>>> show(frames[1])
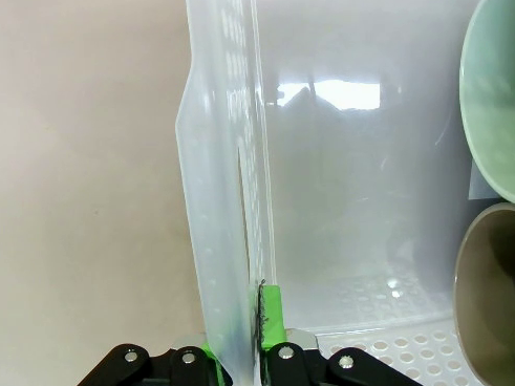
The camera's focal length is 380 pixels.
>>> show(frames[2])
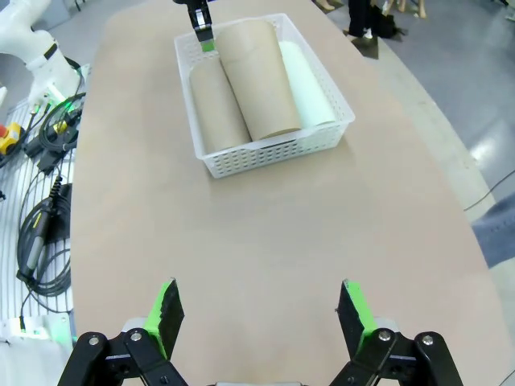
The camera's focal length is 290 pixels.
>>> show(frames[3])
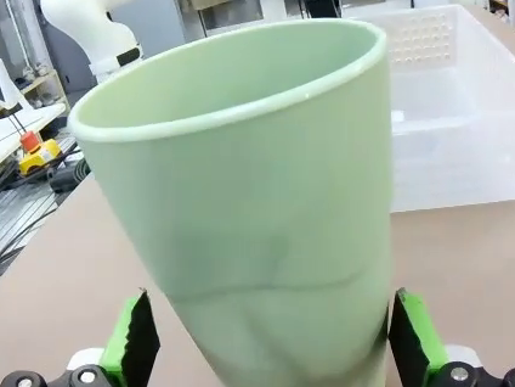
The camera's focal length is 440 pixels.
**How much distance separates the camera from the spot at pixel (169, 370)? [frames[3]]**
Approximately 228 mm

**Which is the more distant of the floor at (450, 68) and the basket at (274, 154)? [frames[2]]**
The floor

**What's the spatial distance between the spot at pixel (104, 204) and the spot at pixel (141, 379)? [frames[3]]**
Approximately 325 mm

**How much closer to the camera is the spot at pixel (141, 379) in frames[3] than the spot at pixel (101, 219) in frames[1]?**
81 mm

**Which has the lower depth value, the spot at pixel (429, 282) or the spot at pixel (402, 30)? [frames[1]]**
The spot at pixel (402, 30)

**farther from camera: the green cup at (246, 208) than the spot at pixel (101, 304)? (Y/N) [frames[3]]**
N

